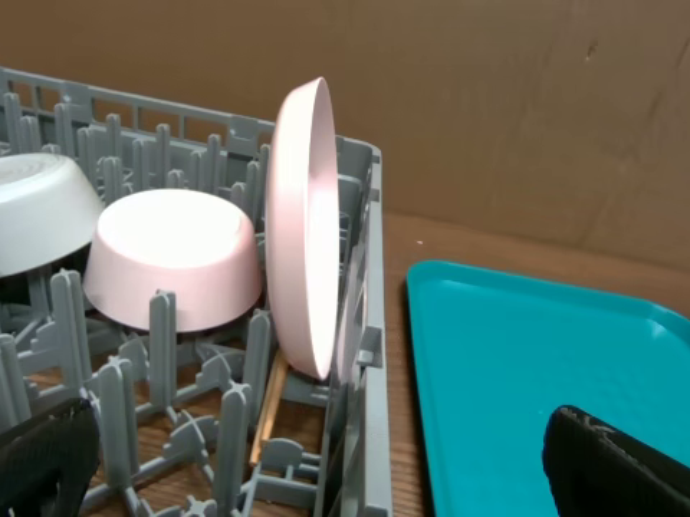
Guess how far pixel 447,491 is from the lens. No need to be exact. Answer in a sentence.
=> It's about 27 cm away.
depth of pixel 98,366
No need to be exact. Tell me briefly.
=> About 29 cm from the camera.
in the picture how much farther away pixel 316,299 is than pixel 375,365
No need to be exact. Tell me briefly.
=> Close to 8 cm.
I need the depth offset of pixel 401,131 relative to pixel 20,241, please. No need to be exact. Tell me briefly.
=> About 31 cm.
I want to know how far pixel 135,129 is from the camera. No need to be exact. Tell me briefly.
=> Looks like 50 cm.
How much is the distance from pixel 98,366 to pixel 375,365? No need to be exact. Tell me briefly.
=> Approximately 19 cm.
